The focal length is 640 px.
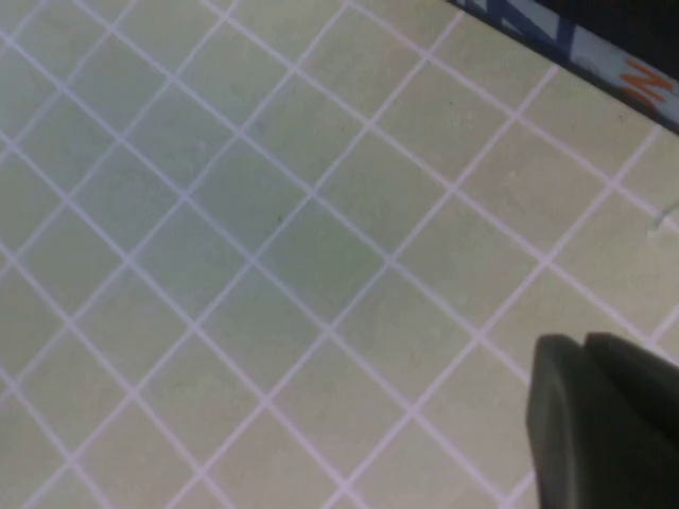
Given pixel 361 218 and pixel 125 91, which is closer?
pixel 361 218

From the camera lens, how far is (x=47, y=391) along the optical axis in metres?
0.305

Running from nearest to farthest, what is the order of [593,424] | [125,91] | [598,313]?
1. [593,424]
2. [598,313]
3. [125,91]

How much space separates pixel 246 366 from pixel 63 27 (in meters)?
0.218

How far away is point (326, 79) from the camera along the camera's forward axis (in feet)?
0.996

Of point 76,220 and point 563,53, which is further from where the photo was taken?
point 76,220

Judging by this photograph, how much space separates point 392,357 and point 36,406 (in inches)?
6.68

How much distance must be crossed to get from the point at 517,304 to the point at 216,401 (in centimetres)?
13.5

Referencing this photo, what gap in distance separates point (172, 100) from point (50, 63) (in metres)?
0.078

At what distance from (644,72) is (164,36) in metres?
0.231

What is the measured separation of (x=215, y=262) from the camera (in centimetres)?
30.0

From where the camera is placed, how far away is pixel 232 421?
281mm

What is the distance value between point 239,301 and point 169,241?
48mm

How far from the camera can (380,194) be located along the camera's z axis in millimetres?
285

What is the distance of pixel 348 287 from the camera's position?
28.0 centimetres

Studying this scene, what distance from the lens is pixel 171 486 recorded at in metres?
0.281

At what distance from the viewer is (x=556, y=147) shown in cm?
27.0

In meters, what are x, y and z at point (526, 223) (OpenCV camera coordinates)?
(0.078, -0.019, 0.267)

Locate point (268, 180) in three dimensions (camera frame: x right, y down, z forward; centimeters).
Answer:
(-3.2, -4.1, 30.2)

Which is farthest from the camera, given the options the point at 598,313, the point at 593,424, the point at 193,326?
the point at 193,326

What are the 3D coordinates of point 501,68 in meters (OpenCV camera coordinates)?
(0.071, -0.087, 0.283)

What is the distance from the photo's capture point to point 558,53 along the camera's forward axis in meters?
0.272
